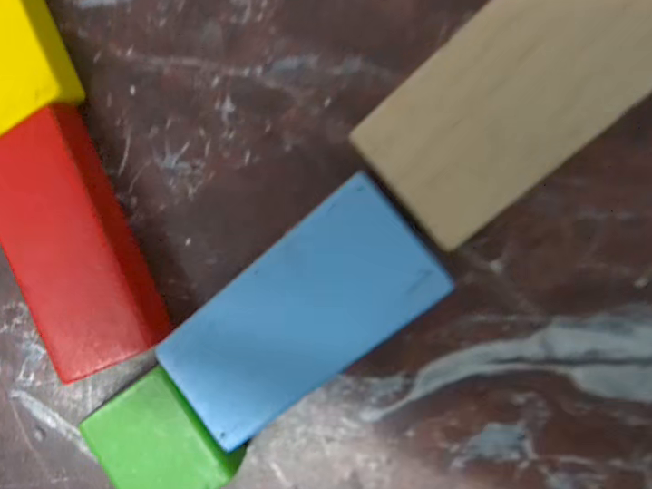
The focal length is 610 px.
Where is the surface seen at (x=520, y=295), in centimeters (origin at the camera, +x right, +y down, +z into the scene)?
(3.8, 1.0, 14.6)

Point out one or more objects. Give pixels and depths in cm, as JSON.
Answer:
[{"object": "green cube", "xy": [157, 442], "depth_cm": 14.2}]

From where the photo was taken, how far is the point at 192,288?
152 millimetres

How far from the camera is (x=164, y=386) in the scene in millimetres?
140

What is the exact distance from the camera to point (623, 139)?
0.14m

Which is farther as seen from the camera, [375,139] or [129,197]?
[129,197]

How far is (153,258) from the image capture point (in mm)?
152

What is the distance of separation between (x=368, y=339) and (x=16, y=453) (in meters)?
0.11

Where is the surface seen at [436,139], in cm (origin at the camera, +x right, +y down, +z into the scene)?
(1.9, -1.9, 12.9)

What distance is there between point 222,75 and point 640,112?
0.08 meters

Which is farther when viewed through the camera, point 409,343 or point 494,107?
point 409,343

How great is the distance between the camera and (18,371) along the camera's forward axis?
16.1 cm

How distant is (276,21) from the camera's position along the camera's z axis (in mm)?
143

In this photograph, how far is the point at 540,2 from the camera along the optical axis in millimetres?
125

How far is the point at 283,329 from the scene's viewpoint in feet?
0.45

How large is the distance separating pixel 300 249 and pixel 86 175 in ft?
0.18
